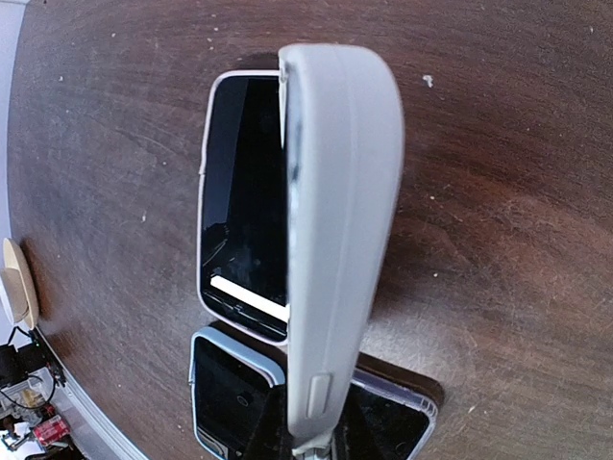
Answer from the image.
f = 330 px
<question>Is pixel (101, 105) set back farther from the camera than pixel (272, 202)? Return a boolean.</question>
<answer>True</answer>
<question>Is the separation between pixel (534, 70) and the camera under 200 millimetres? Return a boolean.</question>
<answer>True</answer>
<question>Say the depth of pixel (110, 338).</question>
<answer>324 millimetres.</answer>
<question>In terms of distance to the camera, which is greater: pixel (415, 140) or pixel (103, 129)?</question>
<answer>Pixel (103, 129).</answer>
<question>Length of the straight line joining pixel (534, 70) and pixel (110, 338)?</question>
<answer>444 millimetres.</answer>
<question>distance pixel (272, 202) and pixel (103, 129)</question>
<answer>208 millimetres.</answer>
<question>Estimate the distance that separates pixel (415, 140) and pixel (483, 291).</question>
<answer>77 millimetres.</answer>
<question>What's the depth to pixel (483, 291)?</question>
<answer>136 millimetres.</answer>
